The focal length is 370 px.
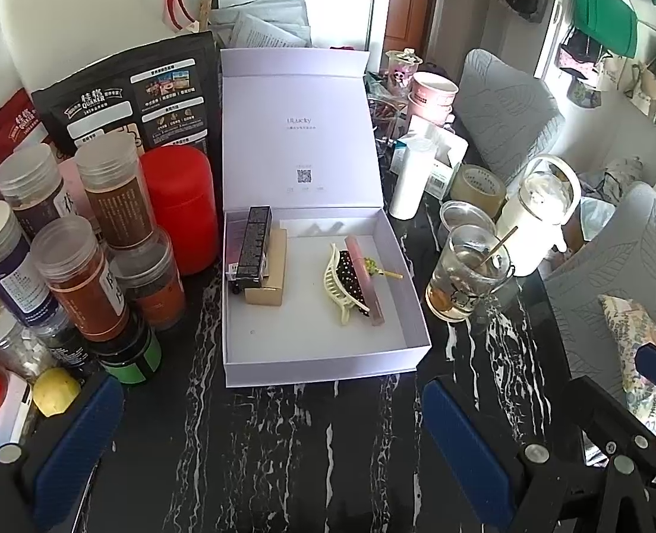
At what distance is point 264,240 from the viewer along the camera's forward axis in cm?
41.7

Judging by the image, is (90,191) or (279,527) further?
(279,527)

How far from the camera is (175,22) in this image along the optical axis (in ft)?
2.34

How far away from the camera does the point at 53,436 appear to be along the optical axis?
6.2 cm

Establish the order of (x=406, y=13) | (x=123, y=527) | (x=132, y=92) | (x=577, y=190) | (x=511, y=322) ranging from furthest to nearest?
(x=406, y=13) > (x=511, y=322) > (x=577, y=190) > (x=132, y=92) > (x=123, y=527)

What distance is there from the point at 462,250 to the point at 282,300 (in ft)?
0.79

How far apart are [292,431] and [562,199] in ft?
1.54

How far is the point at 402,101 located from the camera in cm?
75.7

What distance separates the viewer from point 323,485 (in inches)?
12.69

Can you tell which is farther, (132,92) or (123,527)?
(132,92)

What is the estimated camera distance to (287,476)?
0.32 m

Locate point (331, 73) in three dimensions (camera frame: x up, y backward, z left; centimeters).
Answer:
(30.4, -52.0, -1.6)

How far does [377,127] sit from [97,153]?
1.866 ft

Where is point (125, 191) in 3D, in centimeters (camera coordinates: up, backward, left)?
(6.8, -27.9, 17.5)

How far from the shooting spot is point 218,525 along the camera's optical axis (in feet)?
0.91

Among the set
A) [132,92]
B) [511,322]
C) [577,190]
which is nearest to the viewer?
[132,92]

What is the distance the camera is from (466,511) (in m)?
0.32

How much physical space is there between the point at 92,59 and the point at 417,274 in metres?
0.57

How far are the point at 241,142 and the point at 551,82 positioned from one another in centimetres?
198.4

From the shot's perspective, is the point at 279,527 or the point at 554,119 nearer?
the point at 279,527

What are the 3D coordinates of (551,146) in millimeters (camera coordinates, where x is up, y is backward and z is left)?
(239, -615, -466)

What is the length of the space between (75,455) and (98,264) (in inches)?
9.15

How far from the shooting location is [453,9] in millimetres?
2729
